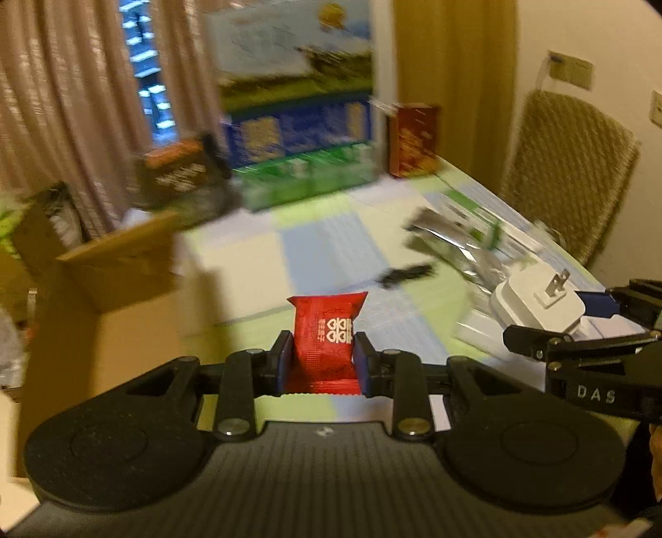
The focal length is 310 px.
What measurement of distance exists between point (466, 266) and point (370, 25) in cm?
42.9

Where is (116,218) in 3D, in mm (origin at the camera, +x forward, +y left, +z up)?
(1384, 1128, 244)

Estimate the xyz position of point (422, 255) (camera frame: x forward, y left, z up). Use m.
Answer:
(0.456, -0.149, 0.013)

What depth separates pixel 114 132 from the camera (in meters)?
1.16

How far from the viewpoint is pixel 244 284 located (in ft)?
1.47

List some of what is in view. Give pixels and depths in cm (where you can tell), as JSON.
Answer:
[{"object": "small black cable", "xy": [408, 275]}, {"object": "silver foil pouch", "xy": [459, 240], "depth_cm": 39.0}, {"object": "red candy packet", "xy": [327, 335], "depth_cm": 14.5}, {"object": "woven chair", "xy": [575, 166], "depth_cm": 64.4}, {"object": "open cardboard box", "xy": [120, 265], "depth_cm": 38.2}]

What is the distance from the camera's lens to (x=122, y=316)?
0.41 m

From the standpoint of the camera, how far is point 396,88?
0.71 metres

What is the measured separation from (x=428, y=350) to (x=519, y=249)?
0.23 metres

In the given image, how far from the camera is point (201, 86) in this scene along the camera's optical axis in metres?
1.21

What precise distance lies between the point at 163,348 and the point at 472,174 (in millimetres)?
1047

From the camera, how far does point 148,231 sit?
37.4cm

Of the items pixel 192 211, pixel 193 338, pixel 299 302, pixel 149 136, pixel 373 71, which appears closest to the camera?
pixel 299 302

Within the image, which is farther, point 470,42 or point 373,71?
point 470,42

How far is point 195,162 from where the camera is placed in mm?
499

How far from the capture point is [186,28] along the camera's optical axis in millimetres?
1003

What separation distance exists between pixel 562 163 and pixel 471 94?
0.35 m

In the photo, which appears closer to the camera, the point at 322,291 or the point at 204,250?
the point at 322,291
